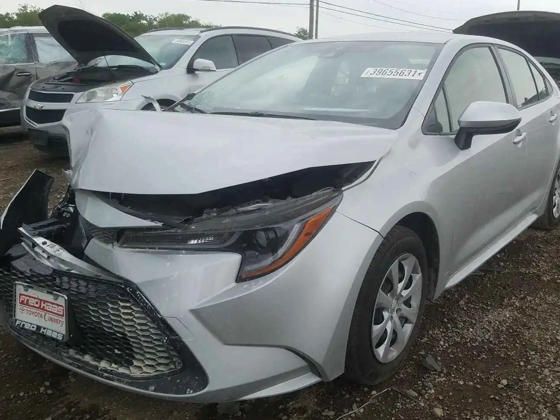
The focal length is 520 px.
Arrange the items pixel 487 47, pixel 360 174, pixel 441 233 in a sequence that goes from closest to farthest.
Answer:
pixel 360 174 < pixel 441 233 < pixel 487 47

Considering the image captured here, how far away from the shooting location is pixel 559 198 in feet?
14.1

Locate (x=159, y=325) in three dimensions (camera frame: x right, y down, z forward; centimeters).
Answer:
(-40, 38, 172)

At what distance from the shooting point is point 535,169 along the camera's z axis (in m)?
3.50

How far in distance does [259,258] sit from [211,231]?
192mm

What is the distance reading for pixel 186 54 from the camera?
252 inches

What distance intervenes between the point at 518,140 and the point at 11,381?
119 inches

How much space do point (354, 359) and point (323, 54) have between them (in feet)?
6.14

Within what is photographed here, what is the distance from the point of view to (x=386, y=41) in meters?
3.03

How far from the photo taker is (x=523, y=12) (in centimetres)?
665

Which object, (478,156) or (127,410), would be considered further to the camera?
(478,156)

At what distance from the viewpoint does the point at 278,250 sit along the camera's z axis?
5.79 feet

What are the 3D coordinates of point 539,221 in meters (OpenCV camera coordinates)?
(2.13, 0.10, 4.23)

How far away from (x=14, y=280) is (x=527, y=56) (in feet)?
12.4

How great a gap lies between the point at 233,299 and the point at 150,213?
1.60 ft

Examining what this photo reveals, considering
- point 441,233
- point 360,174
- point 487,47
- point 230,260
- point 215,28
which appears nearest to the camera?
point 230,260

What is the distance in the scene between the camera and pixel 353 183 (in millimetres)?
2013

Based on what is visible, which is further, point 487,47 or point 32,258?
point 487,47

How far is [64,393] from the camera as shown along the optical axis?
2.30 m

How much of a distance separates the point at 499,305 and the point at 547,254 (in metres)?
1.08

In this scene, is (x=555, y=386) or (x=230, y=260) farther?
(x=555, y=386)

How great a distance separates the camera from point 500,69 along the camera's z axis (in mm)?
3333

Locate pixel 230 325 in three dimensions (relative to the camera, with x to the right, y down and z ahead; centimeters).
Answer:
(-16, 38, 171)
